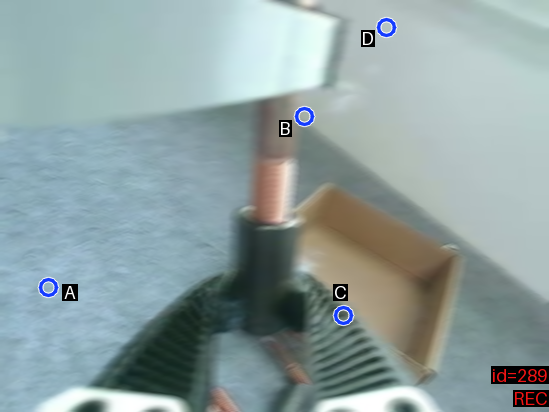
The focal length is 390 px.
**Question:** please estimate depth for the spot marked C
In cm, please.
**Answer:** approximately 10.1cm

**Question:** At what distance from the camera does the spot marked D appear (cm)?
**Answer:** approximately 50.8cm

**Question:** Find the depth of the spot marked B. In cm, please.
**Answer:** approximately 64.5cm

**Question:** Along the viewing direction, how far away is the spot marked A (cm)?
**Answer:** approximately 28.5cm

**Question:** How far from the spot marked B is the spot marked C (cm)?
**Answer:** approximately 57.2cm

